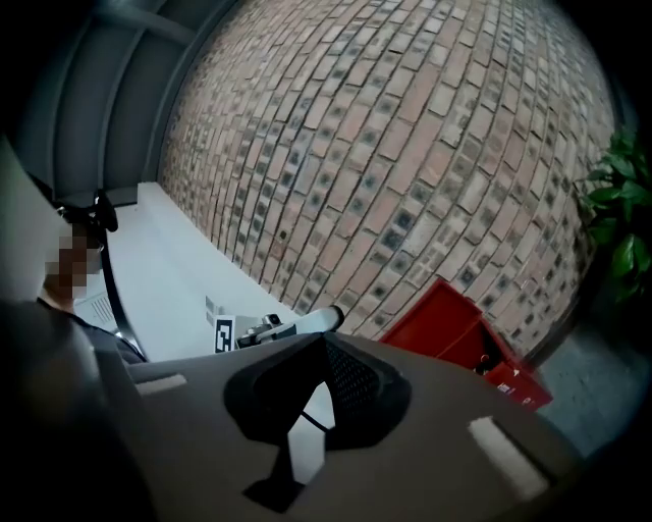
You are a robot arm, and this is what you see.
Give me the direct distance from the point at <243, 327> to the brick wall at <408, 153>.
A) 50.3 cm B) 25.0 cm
A
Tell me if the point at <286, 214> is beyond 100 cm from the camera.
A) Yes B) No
B
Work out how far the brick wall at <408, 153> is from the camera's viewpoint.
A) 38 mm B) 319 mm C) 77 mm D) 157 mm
B
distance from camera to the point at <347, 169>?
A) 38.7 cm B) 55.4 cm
A
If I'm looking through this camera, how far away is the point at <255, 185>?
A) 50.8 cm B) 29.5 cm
A
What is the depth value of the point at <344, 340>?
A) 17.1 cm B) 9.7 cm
B
